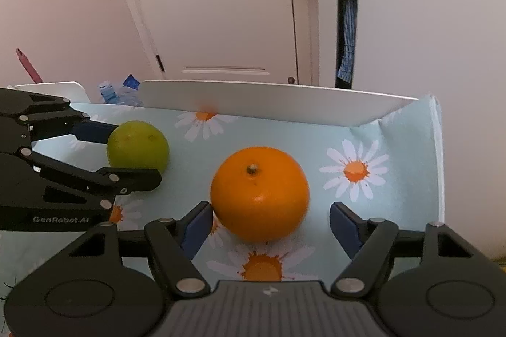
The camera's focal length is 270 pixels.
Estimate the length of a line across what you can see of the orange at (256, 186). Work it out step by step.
Actual size ≈ 5.7 cm
Edges: (241, 149), (279, 239)
Size in pixels = √((279 - 241)² + (239 - 149)²) = 98 px
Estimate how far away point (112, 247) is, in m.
0.068
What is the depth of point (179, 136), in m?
0.239
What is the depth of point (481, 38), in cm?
18.6
